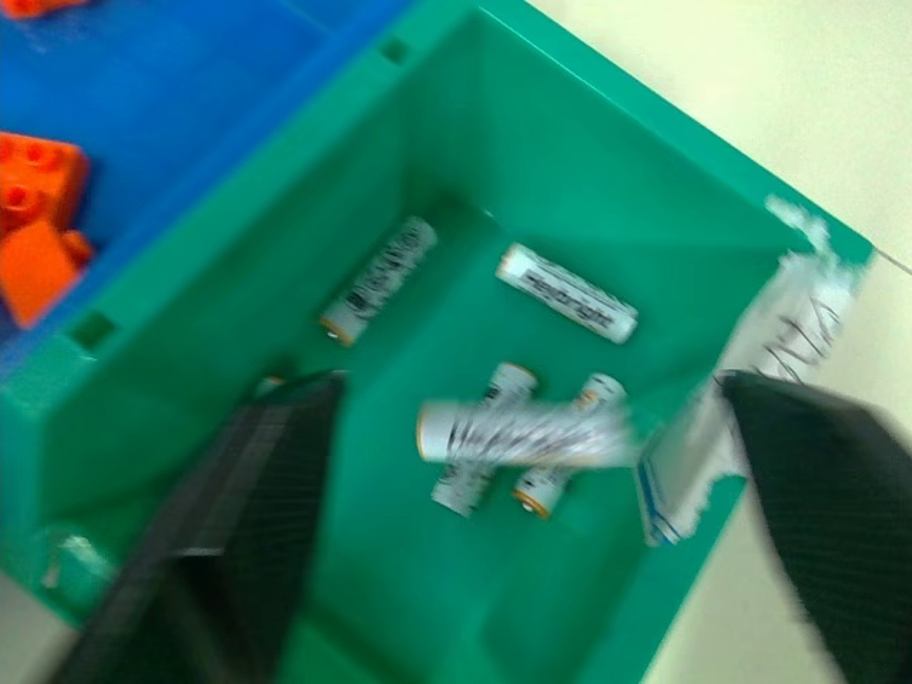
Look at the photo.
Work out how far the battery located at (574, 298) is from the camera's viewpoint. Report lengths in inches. 7.8 in
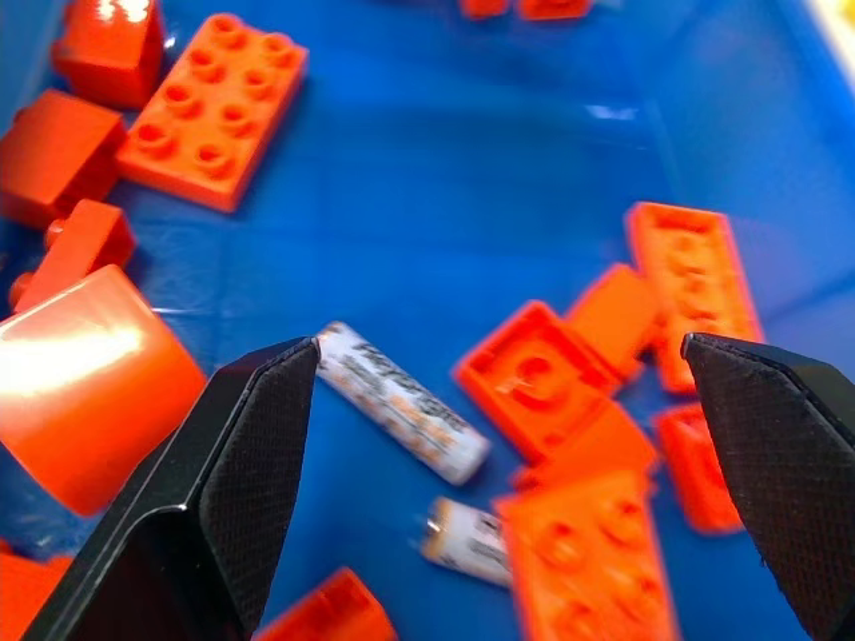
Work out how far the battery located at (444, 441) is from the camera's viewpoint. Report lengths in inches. 4.9 in
